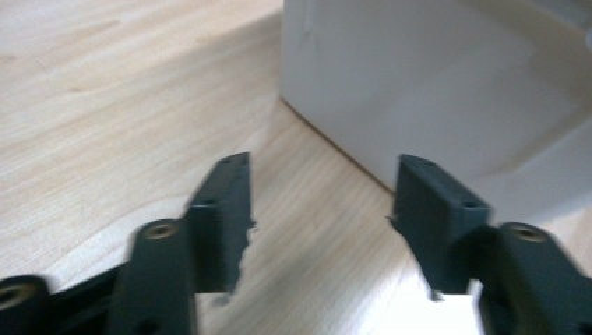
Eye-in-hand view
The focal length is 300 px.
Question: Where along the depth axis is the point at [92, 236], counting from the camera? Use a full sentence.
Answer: The camera depth at the point at [92, 236] is 149 mm.

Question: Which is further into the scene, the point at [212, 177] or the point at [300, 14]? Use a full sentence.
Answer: Of the point at [212, 177] and the point at [300, 14], the camera is farther from the point at [300, 14].

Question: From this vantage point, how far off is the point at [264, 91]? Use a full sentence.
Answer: In this image, the depth of the point at [264, 91] is roughly 214 mm.

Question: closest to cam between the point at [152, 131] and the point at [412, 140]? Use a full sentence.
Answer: Looking at the point at [152, 131] and the point at [412, 140], the camera sits closer to the point at [412, 140].

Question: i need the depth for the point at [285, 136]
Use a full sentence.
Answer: Relative to the camera, the point at [285, 136] sits at a depth of 195 mm.

